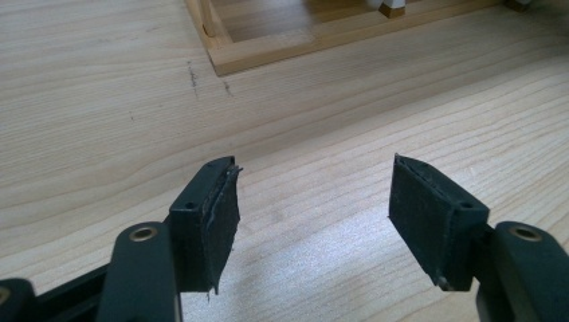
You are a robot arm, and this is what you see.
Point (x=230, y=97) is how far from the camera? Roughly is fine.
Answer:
19 centimetres.
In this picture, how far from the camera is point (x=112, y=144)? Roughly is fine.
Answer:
17 centimetres.
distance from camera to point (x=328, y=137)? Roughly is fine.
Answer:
18 centimetres.
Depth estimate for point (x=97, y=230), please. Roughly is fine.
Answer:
14 centimetres.
